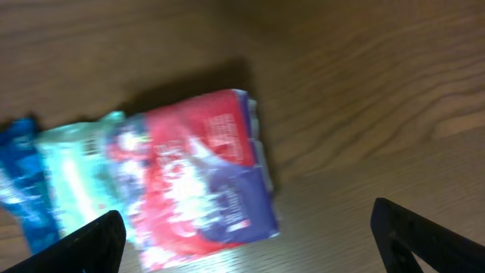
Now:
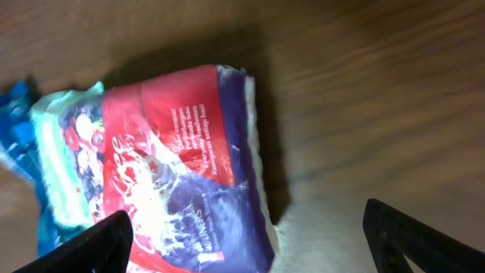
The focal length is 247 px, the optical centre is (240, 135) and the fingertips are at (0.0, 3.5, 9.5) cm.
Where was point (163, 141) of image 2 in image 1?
[200, 142]
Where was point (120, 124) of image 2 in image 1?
[163, 134]
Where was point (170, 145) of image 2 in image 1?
[205, 144]
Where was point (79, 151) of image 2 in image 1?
[123, 162]
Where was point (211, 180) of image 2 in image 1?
[238, 164]
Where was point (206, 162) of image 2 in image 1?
[233, 152]
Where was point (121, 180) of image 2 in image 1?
[163, 178]
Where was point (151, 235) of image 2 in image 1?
[192, 217]
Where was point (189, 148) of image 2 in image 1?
[222, 144]
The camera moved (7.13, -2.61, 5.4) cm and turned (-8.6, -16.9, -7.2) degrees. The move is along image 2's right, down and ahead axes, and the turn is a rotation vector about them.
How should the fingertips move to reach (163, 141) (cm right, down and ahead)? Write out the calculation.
Match in image 1: (200, 142)
Lens distortion: small
Without the rotation = (200, 142) rotated by (8.6, 16.9, 7.2) degrees = (275, 104)
Disparity in x = 275 − 163 = 112 px
Pixels from centre = 275 − 240 = 35 px
Depth = (focal length × move right − pixels from centre × move ahead) / disparity = (247 × 7.13 − 35 × 5.4) / 112 = (1761.11 − 189) / 112 = 1572.11 / 112 = 14.0 cm
Right of the camera = (x − centre x) × depth / focal length = (163 − 240) × 14.0 / 247 = -4.4 cm
Down from the camera = (y − centre y) × depth / focal length = (141 − 135) × 14.0 / 247 = 0.3 cm
From the fingertips = (right, down, depth) − fingertips = (-4.4, 0.3, 14.0) − (0.0, 3.5, 9.5) = (-4.4, -3.2, 4.5) cm
Between the fingers? no
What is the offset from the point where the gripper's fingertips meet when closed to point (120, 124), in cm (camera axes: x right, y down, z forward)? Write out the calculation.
Match in image 1: (163, 134)
Lens distortion: small
Without the rotation = (163, 134) rotated by (8.6, 16.9, 7.2) degrees = (241, 92)
Disparity in x = 241 − 120 = 121 px
Pixels from centre = 241 − 240 = 1 px
Depth = (focal length × move right − pixels from centre × move ahead) / disparity = (247 × 7.13 − 1 × 5.4) / 121 = (1761.11 − 5.4) / 121 = 1755.71 / 121 = 14.5 cm
Right of the camera = (x − centre x) × depth / focal length = (120 − 240) × 14.5 / 247 = -7.0 cm
Down from the camera = (y − centre y) × depth / focal length = (124 − 135) × 14.5 / 247 = -0.6 cm
From the fingertips = (right, down, depth) − fingertips = (-7.0, -0.6, 14.5) − (0.0, 3.5, 9.5) = (-7.0, -4.1, 5.0) cm
Between the fingers? no
